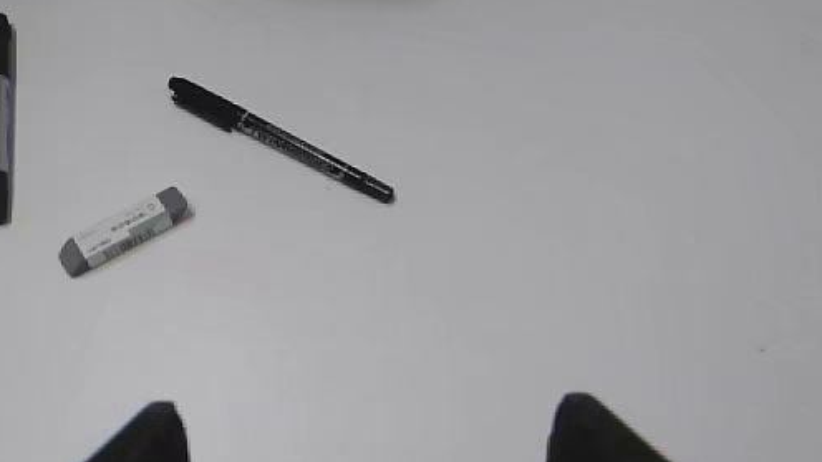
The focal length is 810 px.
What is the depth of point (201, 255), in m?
0.394
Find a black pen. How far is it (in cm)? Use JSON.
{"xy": [194, 98], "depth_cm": 43.2}
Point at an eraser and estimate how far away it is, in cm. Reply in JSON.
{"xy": [120, 232], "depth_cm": 38.8}
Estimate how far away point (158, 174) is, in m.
0.417
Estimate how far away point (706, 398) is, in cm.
36.2
